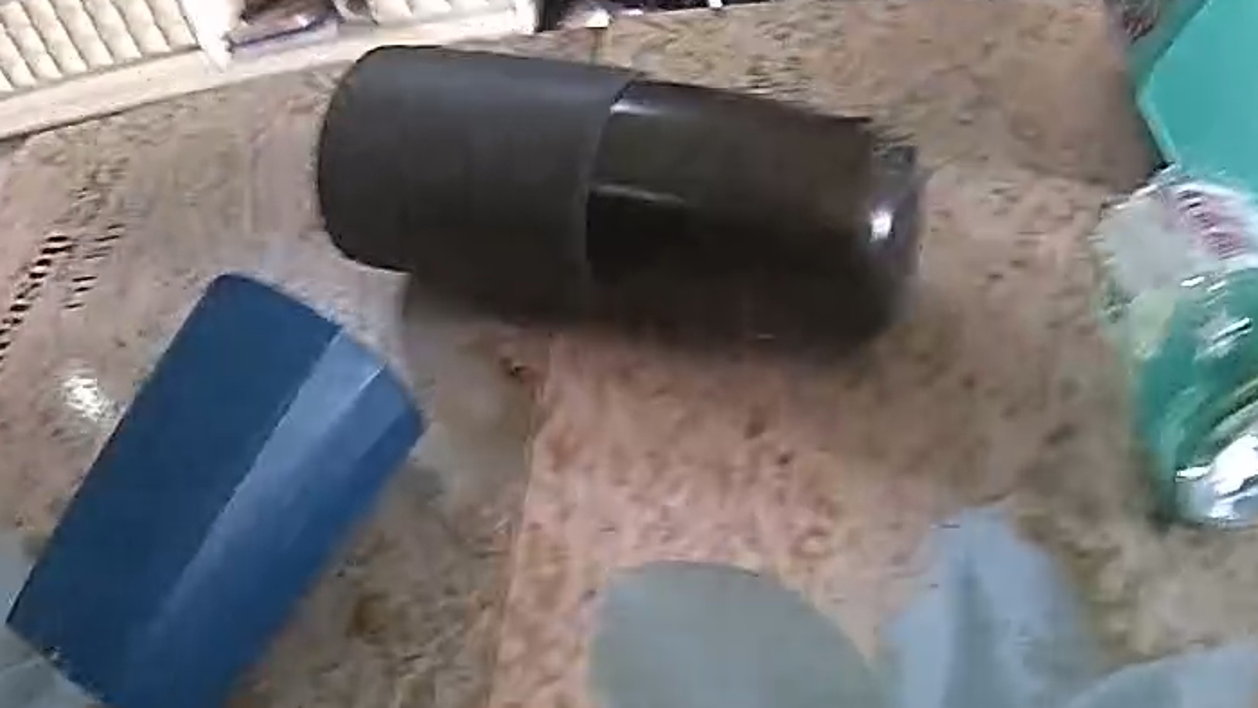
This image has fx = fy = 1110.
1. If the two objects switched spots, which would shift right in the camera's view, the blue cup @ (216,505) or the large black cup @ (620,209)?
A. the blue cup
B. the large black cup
A
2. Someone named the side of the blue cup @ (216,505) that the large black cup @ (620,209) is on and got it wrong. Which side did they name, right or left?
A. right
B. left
B
